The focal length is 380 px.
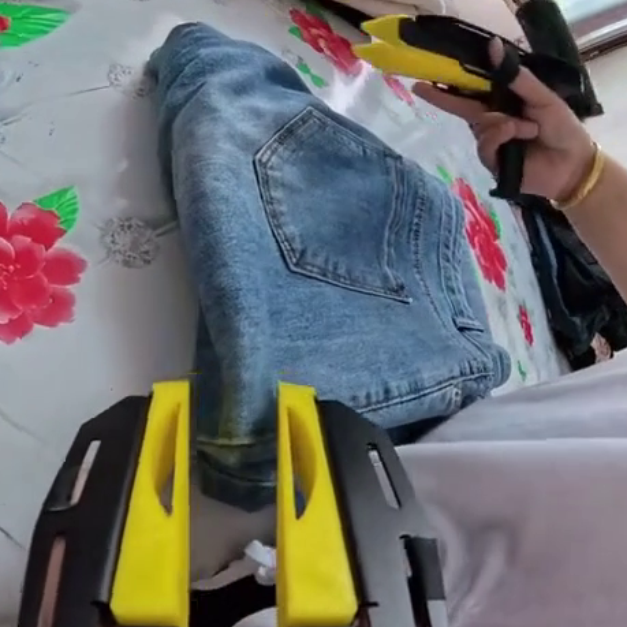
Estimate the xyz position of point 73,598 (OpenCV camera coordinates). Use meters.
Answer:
(-0.041, 0.049, 0.046)

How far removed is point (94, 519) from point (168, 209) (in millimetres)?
188

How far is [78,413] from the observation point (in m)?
0.14

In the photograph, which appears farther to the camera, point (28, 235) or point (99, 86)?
point (99, 86)

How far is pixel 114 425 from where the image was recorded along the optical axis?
8.8cm

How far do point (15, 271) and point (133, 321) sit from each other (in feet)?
0.21

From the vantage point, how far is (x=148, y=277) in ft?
0.63

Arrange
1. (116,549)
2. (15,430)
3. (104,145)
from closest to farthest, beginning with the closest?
(116,549), (15,430), (104,145)

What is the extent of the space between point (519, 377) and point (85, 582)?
621 millimetres

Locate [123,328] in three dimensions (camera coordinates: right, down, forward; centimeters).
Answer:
(-9.2, 0.5, 17.3)

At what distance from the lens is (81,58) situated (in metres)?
0.20

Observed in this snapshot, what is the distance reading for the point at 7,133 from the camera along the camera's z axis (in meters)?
0.16

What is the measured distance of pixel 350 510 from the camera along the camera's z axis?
0.07 meters

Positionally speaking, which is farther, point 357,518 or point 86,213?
point 86,213

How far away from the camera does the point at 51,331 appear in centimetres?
14.7

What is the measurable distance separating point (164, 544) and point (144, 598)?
0.040 feet

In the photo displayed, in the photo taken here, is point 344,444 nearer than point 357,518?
No

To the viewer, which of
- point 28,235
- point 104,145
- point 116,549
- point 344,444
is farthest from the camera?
point 104,145

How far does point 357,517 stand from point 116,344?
143 mm

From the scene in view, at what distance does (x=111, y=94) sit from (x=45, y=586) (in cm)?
26.5

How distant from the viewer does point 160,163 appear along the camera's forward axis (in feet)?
0.72

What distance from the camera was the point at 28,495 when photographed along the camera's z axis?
116 millimetres

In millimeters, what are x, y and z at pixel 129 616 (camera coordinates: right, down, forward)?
(-30, 51, 47)
